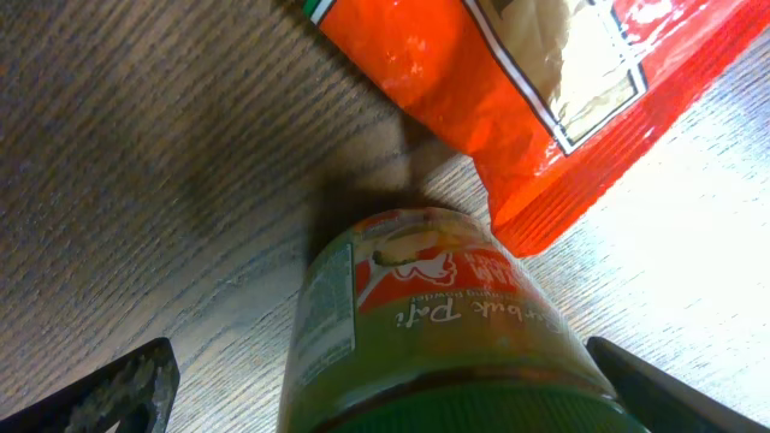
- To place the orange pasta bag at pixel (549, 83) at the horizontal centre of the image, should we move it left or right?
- left
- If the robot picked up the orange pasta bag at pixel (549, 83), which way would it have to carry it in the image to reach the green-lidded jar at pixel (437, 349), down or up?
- down
